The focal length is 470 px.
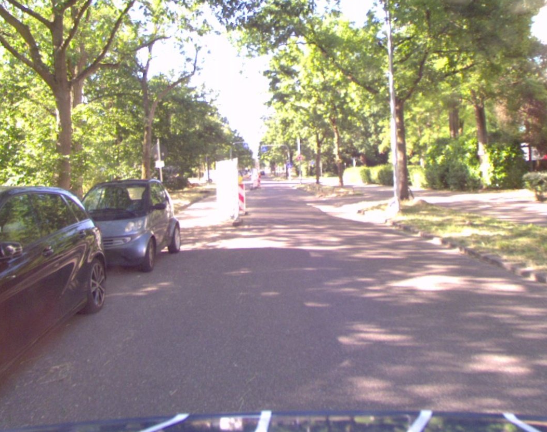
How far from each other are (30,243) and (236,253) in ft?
19.2

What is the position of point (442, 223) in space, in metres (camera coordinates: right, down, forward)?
(4.78, 0.16, 13.46)

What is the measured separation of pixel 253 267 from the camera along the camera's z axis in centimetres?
839

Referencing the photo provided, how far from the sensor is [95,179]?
23746mm

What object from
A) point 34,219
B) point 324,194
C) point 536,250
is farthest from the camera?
point 324,194

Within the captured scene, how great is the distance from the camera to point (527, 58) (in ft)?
56.0

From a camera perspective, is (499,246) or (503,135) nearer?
(499,246)

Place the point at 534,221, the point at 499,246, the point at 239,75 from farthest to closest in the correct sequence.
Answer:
the point at 239,75
the point at 534,221
the point at 499,246

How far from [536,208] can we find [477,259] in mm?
9253

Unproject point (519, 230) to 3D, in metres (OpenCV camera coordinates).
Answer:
(5.83, 0.31, 11.30)

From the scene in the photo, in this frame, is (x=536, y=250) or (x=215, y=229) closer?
(x=536, y=250)

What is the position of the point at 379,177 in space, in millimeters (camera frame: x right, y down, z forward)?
(8876, -3300, 39149)

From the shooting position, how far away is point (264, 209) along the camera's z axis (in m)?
20.6

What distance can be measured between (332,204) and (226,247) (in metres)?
13.6

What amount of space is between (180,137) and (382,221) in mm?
21086

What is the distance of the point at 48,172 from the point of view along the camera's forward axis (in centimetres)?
1218

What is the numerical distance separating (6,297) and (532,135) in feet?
76.3

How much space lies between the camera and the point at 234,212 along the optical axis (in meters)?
14.6

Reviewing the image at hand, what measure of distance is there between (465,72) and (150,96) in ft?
61.1

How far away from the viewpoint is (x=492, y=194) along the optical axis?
21771 mm

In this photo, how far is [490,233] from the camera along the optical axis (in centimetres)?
1113

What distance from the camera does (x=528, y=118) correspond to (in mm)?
21300

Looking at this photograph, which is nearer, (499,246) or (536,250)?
(536,250)
